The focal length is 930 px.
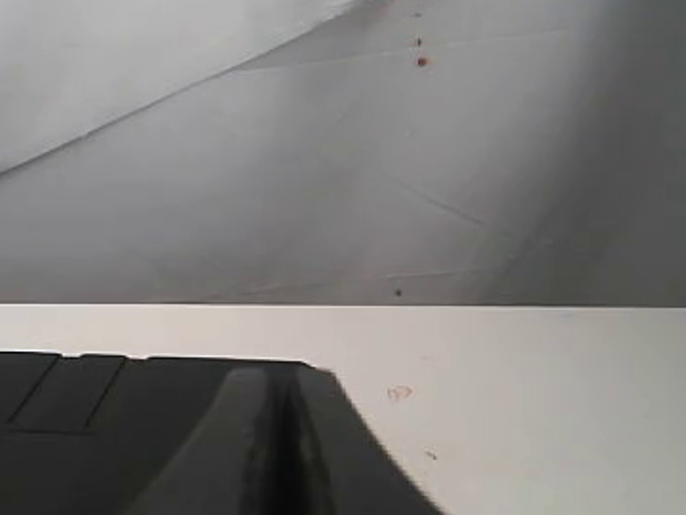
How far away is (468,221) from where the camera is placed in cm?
98.8

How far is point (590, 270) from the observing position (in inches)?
39.86

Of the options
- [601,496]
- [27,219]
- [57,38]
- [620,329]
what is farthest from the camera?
[27,219]

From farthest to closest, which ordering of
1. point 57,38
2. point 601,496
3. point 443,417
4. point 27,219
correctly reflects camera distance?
point 27,219 → point 57,38 → point 443,417 → point 601,496

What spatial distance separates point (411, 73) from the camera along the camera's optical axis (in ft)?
3.039

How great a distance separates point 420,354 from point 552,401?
9.4 centimetres

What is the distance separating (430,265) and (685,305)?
0.271m

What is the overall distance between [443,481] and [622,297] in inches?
22.46

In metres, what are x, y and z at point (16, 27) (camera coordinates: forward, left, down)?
(0.882, 0.316, -0.223)

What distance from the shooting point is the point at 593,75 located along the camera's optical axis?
0.934 metres

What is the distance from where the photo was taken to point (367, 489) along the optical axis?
0.087 meters

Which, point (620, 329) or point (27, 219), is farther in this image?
point (27, 219)

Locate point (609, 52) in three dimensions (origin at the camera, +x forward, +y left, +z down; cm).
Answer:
(92.6, -25.6, -19.9)

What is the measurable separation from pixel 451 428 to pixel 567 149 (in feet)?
1.570

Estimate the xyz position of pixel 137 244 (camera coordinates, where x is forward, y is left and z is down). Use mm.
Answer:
(982, 218, -14)

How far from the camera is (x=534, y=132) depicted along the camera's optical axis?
95.4cm

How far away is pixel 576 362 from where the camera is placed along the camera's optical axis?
644 mm

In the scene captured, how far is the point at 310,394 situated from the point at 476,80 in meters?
0.855

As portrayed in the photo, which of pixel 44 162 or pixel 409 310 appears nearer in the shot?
pixel 409 310

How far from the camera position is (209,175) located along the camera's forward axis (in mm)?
957

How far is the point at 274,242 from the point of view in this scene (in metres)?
0.988

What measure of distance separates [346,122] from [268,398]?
33.44 inches
